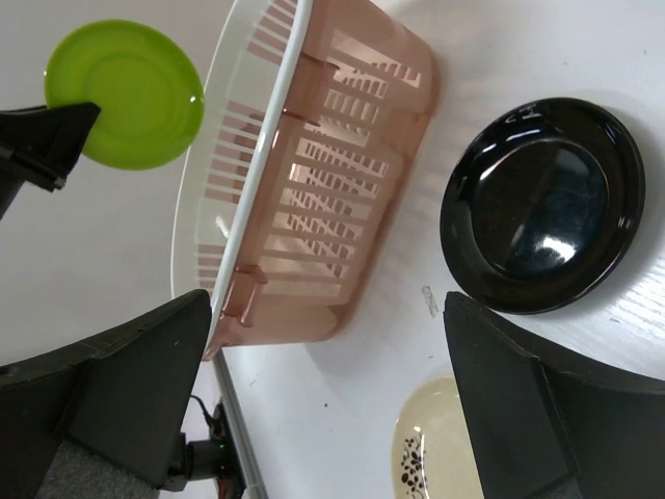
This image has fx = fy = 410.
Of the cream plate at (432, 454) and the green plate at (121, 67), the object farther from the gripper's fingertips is the green plate.
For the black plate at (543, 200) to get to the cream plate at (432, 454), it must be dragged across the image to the left.
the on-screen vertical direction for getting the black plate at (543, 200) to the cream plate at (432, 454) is down
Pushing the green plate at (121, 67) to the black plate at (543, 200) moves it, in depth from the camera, closer
